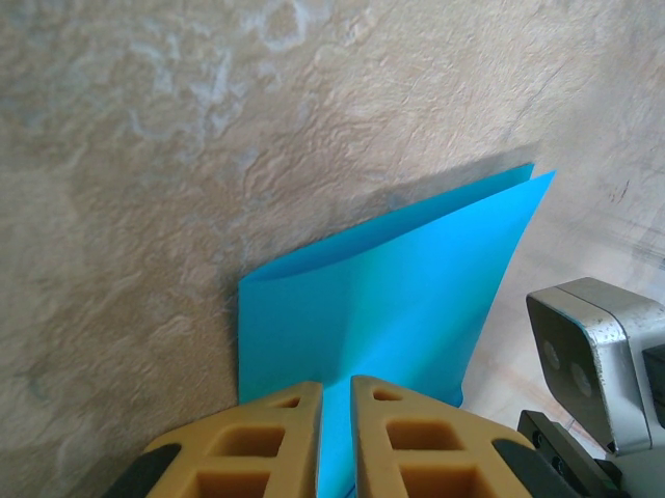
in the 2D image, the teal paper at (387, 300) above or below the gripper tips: Above
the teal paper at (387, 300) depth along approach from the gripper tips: 0.9 cm
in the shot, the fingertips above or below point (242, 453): Above
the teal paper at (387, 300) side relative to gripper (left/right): Right
